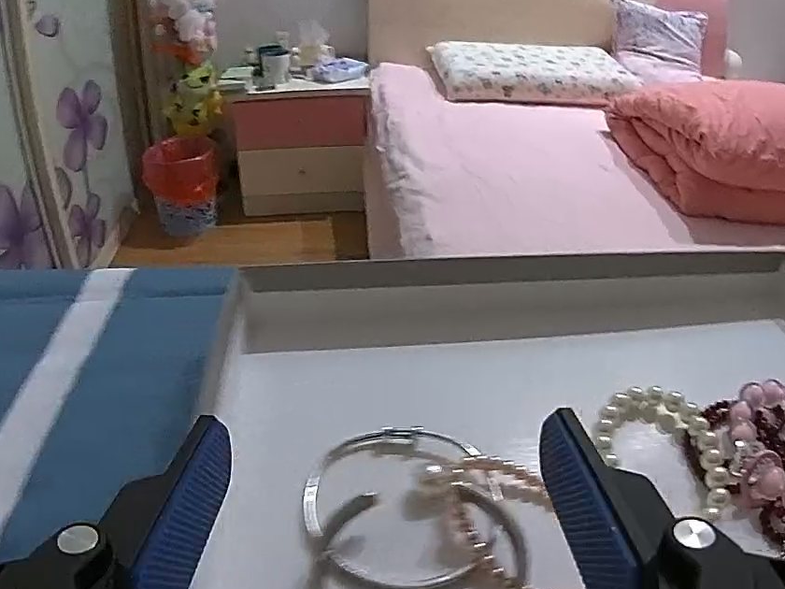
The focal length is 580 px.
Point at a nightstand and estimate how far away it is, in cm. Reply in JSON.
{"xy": [302, 133], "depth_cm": 182.4}
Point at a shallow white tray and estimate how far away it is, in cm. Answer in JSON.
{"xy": [468, 348], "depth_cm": 27.1}
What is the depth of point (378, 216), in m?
1.439
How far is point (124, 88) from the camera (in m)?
1.829
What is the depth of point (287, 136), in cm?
182.7
